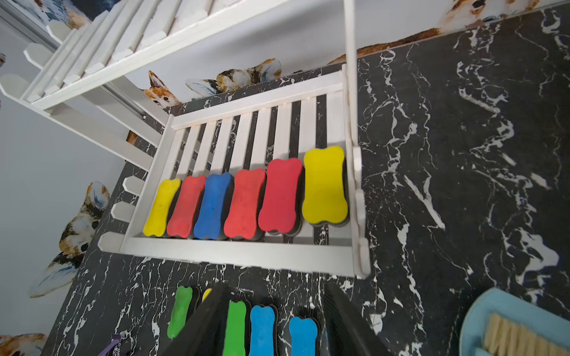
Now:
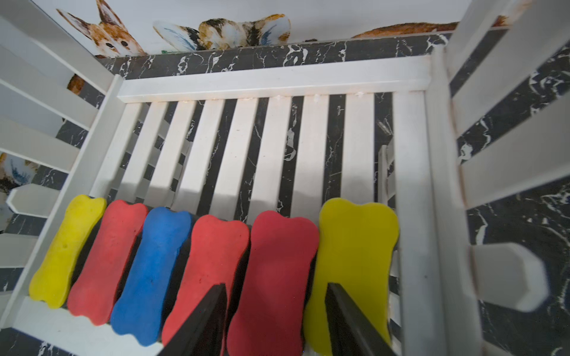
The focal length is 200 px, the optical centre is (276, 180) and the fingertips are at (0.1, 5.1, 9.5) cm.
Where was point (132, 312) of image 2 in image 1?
[205, 224]
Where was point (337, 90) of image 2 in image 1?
[295, 98]
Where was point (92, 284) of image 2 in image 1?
[179, 219]
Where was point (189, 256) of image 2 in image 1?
[234, 190]
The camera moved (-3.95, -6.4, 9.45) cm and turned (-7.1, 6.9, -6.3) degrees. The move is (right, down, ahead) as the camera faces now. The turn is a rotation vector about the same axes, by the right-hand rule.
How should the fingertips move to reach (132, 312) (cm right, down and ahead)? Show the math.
In image 1: (205, 224)
Lens distortion: small
Corrected for the turn = (205, 224) rotated by (7.1, -6.9, 6.3) degrees = (175, 191)
Parallax in y = 191 - 312 = -121 px
Pixels from centre = 191 - 180 = 11 px
Depth = (focal length × move down - pixels from centre × move ahead) / parallax = (200 × (-6.4) - 11 × 9.45) / (-121) = (-1280 - 103.95) / (-121) = -1383.95 / (-121) = 11.4 cm
Right of the camera ≈ -8.2 cm
Down from the camera ≈ 7.0 cm
From the fingertips = (right, down, depth) - fingertips = (-8.2, 7.0, 11.4) - (0.1, 5.1, 9.5) = (-8.3, 1.9, 1.9) cm
Between the fingers? no
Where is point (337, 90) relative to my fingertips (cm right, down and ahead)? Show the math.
In image 1: (295, 98)
Lens distortion: small
Corrected for the turn = (295, 98) rotated by (7.1, -6.9, 6.3) degrees = (282, 70)
Parallax in x = 282 - 337 = -55 px
Pixels from centre = 282 - 276 = 6 px
Depth = (focal length × move right - pixels from centre × move ahead) / parallax = (200 × (-3.95) - 6 × 9.45) / (-55) = (-790 - 56.7) / (-55) = -846.7 / (-55) = 15.4 cm
Right of the camera ≈ 4.7 cm
Down from the camera ≈ -6.5 cm
From the fingertips = (right, down, depth) - fingertips = (4.7, -6.5, 15.4) - (0.1, 5.1, 9.5) = (4.6, -11.6, 5.9) cm
Between the fingers? no
